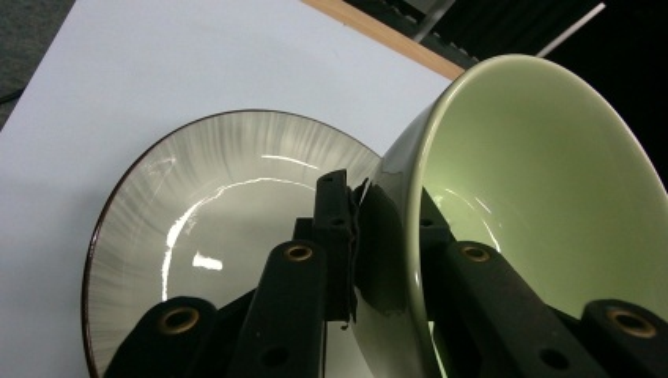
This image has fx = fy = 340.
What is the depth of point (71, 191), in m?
0.146
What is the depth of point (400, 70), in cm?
37.3
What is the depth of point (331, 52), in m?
0.315
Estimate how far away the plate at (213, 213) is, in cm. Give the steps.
True span ≈ 14.2 cm
Edges: (84, 332), (305, 116)
Span in the image = √((305 - 84)² + (332 - 116)²) = 309 px
Depth = focal length × true span / span in the image = 340 × 14.2 / 309 = 15.6 cm
